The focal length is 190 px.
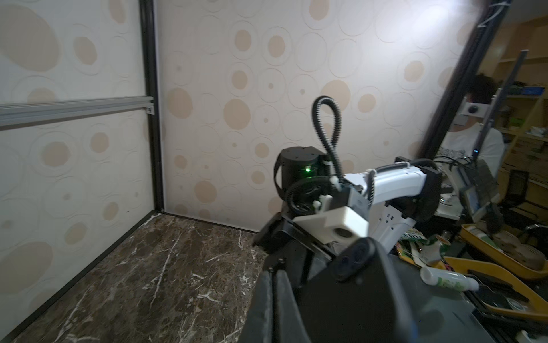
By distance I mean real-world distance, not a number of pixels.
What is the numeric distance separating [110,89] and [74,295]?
1.744 feet

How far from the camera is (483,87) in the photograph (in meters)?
0.596

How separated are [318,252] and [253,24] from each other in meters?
0.672

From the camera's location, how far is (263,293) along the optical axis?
7.5 centimetres

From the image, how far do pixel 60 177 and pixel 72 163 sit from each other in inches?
1.60

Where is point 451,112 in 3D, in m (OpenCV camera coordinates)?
(0.581, -0.177, 0.620)

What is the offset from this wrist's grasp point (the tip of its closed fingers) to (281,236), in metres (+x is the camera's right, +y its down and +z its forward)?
(0.013, 0.022, 0.135)

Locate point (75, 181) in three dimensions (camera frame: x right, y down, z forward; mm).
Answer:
(-530, 25, 518)

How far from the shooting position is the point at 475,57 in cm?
56.4

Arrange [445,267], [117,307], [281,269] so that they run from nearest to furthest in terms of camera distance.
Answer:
[281,269] → [117,307] → [445,267]

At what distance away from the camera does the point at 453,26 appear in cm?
56.9

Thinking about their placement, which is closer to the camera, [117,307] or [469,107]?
[117,307]

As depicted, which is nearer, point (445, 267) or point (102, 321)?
point (102, 321)

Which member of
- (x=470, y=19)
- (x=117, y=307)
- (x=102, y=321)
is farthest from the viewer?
(x=470, y=19)

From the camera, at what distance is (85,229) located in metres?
0.572

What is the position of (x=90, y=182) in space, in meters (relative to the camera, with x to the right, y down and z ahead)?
(-0.530, 0.029, 0.561)

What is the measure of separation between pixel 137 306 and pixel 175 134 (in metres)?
0.544

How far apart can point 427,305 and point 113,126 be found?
3.759 feet

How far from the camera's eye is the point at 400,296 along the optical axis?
0.111 metres

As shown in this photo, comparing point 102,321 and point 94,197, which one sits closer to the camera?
point 102,321

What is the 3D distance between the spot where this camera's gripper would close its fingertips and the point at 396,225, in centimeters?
47.4

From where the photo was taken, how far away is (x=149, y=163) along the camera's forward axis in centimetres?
79.1

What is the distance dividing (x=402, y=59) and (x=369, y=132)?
0.226m

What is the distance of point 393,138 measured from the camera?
0.695m

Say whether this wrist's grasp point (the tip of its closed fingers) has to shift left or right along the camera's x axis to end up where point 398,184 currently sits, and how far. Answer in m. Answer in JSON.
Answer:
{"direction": "right", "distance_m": 0.251}

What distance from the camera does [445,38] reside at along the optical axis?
58.1 centimetres

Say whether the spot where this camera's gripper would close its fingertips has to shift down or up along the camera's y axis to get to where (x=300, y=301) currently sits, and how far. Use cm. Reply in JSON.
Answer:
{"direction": "down", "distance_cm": 6.5}
